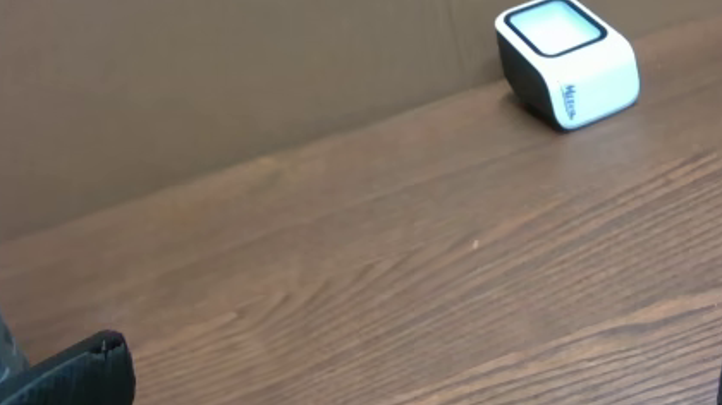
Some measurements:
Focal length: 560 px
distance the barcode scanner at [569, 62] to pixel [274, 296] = 31.0 cm
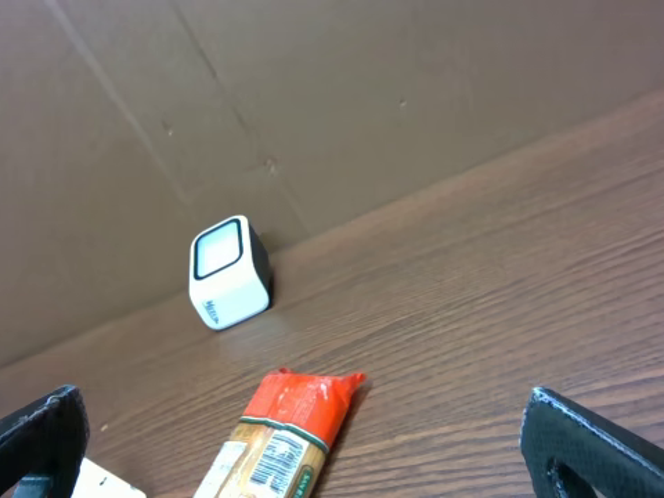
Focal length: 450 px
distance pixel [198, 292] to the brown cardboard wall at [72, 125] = 32.0 cm
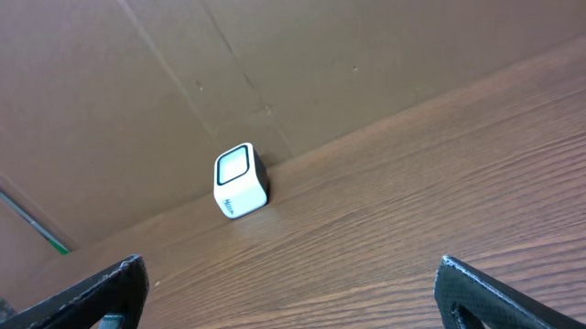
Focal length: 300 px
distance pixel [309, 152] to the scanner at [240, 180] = 18.6 cm
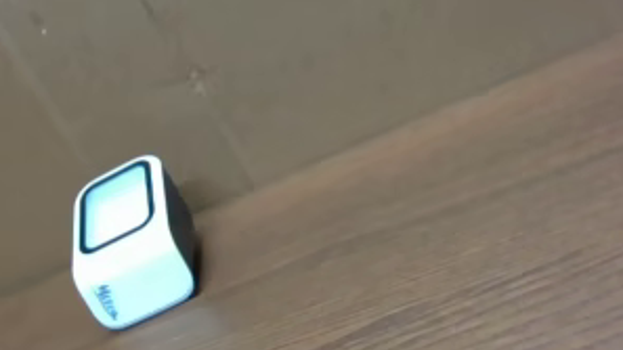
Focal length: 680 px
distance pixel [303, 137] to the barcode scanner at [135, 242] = 20.1 cm
